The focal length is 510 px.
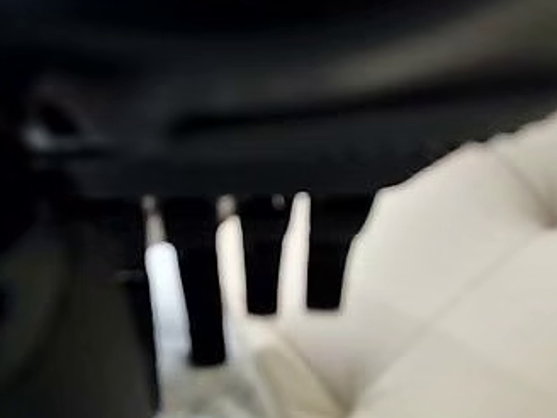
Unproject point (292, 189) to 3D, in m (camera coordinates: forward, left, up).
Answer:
(0.077, -0.002, 0.003)

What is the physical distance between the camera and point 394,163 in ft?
0.237

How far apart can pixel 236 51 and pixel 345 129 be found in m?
0.017

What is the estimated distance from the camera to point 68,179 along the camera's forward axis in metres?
0.063

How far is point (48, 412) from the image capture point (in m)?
0.062

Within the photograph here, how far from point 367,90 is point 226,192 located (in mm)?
27

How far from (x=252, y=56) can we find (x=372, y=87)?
0.013 metres

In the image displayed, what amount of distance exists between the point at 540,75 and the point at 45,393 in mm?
70

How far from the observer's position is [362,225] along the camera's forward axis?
119 mm

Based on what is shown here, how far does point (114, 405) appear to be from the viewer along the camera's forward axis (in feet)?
0.232

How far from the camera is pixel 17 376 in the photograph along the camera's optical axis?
59 mm

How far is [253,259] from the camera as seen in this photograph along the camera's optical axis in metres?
0.138

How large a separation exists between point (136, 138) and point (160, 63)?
0.010 metres

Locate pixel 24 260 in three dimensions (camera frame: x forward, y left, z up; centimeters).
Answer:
(5.9, 3.0, -0.6)

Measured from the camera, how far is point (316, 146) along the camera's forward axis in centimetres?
6.5

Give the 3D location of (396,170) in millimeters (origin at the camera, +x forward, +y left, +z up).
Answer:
(74, -16, 5)

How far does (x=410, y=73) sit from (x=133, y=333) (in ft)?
0.165

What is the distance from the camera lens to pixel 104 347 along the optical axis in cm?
6.8
